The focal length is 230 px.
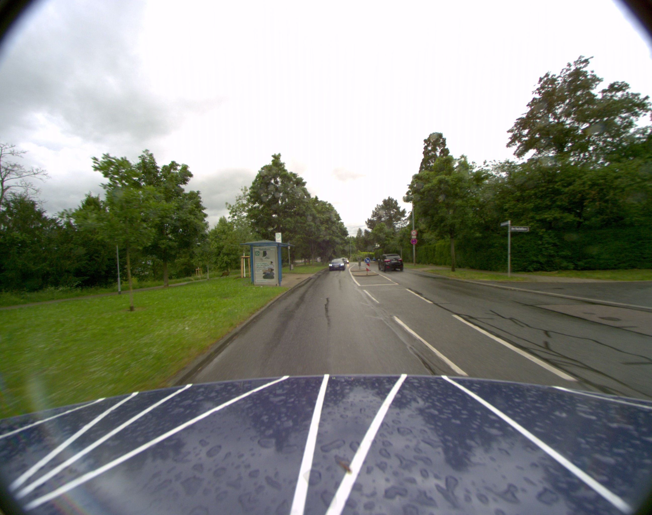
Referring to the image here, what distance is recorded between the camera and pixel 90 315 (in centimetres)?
757

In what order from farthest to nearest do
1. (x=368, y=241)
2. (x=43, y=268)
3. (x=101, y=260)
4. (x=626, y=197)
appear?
1. (x=368, y=241)
2. (x=101, y=260)
3. (x=43, y=268)
4. (x=626, y=197)

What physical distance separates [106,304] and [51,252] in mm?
13581

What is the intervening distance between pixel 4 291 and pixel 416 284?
2899cm

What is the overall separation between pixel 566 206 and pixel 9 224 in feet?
122

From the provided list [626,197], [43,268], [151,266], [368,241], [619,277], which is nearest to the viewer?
[619,277]

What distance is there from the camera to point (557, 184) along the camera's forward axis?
541 inches

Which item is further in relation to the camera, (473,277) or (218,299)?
(473,277)

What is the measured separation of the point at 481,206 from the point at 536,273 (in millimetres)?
5718

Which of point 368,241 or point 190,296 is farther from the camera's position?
point 368,241

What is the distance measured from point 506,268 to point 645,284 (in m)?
5.57

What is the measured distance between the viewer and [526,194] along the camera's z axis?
15.0 meters

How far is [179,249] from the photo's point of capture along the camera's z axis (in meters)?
18.6

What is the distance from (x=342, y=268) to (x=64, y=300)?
2372 cm

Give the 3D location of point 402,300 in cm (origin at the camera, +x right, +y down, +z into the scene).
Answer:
(266, 145, 815)

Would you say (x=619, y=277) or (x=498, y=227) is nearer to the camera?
(x=619, y=277)

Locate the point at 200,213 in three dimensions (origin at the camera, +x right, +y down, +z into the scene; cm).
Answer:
(-935, -344, 1687)

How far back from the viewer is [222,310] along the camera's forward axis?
6.92 m

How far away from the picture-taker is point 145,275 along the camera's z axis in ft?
92.5

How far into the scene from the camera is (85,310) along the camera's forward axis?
927 cm

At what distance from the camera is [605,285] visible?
29.7 ft

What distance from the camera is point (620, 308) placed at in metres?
6.37

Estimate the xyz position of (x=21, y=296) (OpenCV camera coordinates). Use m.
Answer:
(-23.26, 2.80, 17.39)
